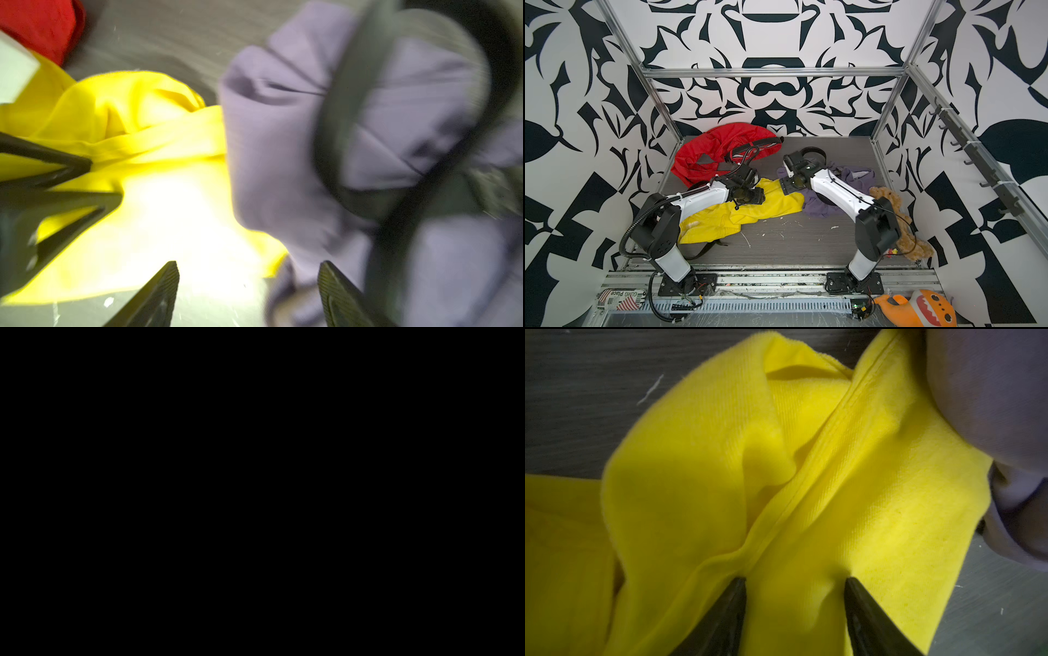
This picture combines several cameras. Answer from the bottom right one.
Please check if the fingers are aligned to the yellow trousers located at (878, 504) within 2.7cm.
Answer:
no
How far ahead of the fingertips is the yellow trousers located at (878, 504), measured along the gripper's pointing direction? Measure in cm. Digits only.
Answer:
1.8
